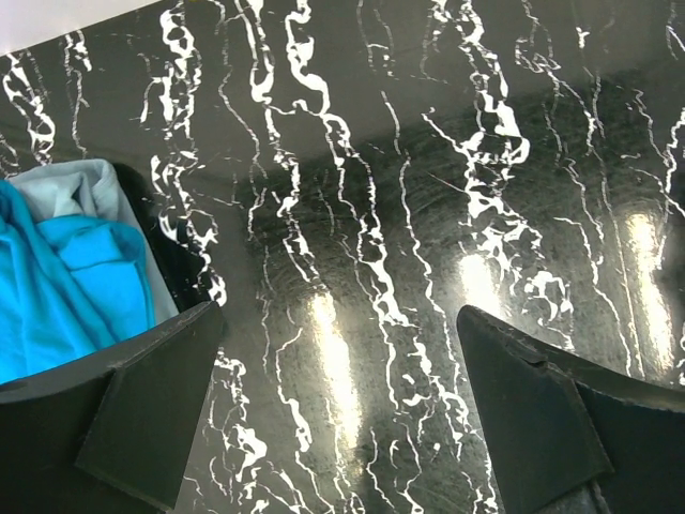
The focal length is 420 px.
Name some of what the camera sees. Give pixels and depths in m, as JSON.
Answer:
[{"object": "pale grey-blue t-shirt", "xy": [87, 187], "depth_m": 0.344}]

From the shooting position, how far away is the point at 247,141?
36.8 centimetres

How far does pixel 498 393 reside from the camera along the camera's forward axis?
11.3 cm

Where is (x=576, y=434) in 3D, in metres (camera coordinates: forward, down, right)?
(0.075, 0.031, 0.042)

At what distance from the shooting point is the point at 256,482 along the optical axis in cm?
40.2

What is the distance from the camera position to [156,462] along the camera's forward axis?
101 millimetres

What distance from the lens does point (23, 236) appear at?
0.312m

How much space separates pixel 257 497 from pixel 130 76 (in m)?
0.414

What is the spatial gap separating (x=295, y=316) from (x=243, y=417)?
0.113 meters

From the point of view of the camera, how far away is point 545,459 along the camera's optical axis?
8.7 centimetres

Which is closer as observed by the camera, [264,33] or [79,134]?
[264,33]

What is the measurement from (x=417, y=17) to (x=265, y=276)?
0.834ft

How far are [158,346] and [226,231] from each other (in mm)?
288

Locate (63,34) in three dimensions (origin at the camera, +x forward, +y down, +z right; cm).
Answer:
(37.8, -20.7, -25.7)

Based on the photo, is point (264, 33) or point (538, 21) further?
point (264, 33)

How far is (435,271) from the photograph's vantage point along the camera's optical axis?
36.0 centimetres

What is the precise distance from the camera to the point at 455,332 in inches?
14.31
